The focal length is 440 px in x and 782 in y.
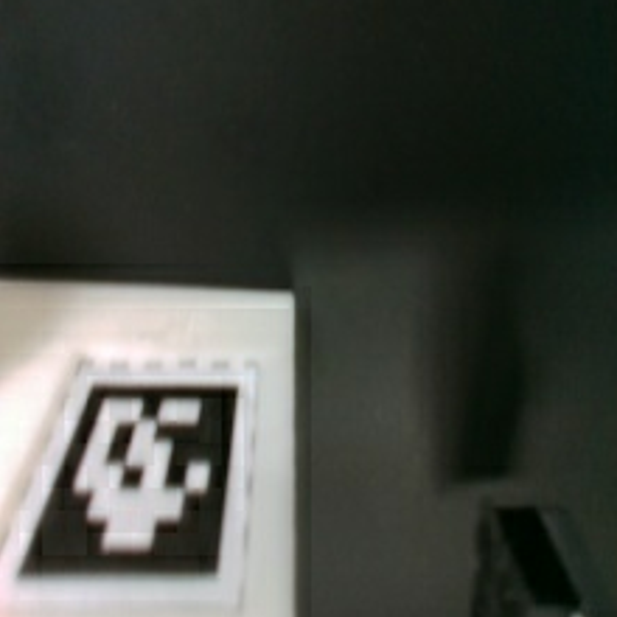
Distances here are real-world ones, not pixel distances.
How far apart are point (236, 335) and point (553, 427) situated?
0.063 m

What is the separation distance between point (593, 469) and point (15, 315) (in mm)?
108

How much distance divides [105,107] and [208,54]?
0.66 inches

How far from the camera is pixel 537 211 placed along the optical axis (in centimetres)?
7.5

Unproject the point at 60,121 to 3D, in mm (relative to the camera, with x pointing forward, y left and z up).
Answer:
(68, 38, 16)

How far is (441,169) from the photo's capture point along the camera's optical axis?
7.3 cm

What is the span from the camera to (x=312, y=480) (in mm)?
88

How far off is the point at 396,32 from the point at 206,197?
33 millimetres

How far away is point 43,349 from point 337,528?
5.6cm

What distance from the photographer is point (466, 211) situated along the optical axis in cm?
7.5

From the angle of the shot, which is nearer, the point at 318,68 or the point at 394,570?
the point at 318,68

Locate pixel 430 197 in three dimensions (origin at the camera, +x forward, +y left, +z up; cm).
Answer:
(7.4, -2.0, 1.0)

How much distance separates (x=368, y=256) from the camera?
76 millimetres

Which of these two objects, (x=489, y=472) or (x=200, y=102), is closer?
(x=200, y=102)

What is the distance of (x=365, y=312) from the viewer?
0.259 ft

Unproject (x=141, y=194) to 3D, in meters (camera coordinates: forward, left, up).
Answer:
(0.072, 0.027, 0.010)

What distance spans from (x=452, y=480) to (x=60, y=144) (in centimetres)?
7.8

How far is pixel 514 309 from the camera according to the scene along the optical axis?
0.263ft

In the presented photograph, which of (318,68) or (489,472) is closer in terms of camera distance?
(318,68)

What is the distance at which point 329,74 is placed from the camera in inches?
2.69

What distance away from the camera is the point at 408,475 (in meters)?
0.088
